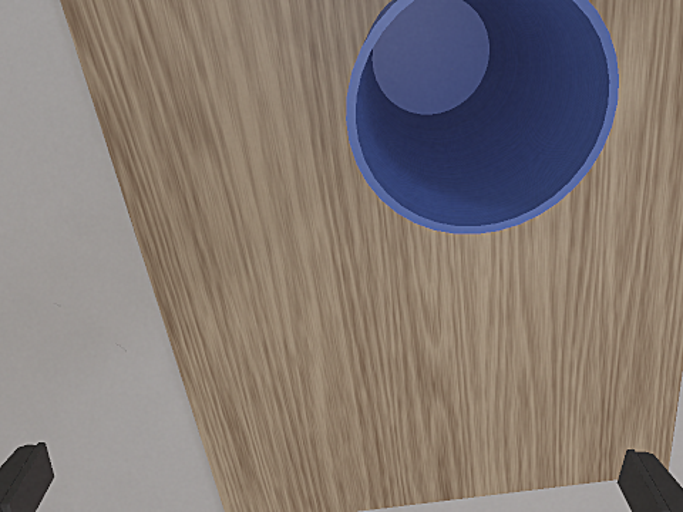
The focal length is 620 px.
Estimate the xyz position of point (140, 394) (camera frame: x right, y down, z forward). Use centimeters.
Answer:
(-12.3, 8.5, 38.1)

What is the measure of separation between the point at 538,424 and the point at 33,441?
1.059 feet

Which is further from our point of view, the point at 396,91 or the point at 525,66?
the point at 396,91

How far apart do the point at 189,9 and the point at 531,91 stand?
0.154 meters

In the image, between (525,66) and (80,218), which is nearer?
(525,66)

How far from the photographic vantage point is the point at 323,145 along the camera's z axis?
311mm

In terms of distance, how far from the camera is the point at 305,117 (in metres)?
0.304

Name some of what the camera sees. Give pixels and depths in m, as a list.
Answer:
- cup (481, 108): 0.282 m

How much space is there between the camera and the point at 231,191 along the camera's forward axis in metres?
0.320

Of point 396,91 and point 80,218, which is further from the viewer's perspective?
point 80,218

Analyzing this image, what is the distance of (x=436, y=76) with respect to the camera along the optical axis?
29.3 centimetres

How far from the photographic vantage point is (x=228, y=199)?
1.058ft

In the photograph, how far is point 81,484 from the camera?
16.29 inches

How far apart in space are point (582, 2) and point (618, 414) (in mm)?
297

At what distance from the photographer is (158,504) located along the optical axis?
16.71 inches

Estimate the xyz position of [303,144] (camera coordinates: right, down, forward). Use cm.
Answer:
(-1.9, -5.6, 31.0)

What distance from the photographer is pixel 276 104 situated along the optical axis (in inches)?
11.84
